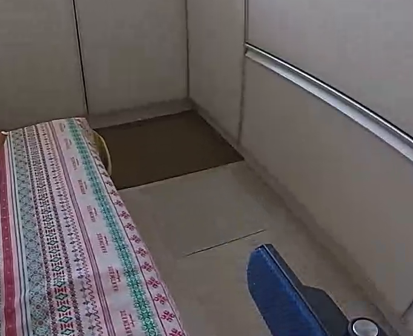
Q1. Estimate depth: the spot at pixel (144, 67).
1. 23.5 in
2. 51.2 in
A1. 2.

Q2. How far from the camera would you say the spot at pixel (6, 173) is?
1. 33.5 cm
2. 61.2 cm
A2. 2.

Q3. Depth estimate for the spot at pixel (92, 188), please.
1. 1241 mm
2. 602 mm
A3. 2.

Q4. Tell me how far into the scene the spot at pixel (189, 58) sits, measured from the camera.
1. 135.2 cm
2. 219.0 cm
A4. 1.

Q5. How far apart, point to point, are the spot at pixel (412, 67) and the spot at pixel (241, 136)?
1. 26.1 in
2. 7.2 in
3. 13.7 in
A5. 1.

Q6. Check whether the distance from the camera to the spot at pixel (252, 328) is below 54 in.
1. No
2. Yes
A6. 2.

